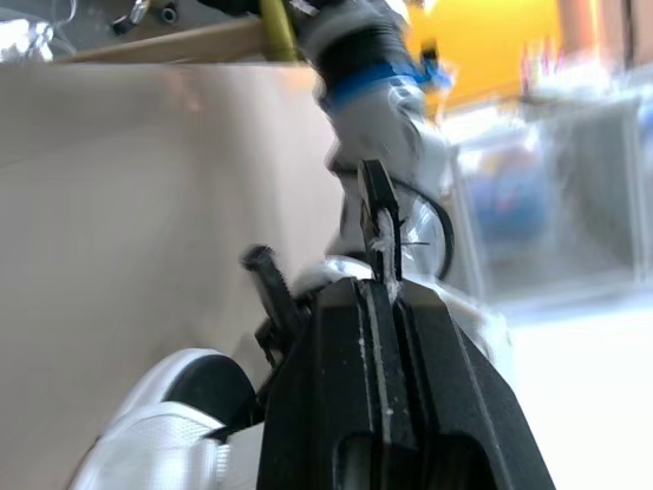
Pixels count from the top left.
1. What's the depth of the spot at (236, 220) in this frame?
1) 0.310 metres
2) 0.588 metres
1)
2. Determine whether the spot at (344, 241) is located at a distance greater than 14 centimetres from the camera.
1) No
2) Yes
2)
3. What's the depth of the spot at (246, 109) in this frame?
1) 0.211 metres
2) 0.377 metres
2)
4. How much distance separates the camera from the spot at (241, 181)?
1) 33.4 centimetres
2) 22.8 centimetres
1)
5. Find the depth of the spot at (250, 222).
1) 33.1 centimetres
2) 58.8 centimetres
1)
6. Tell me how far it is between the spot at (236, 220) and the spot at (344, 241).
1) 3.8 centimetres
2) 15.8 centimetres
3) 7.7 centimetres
3)
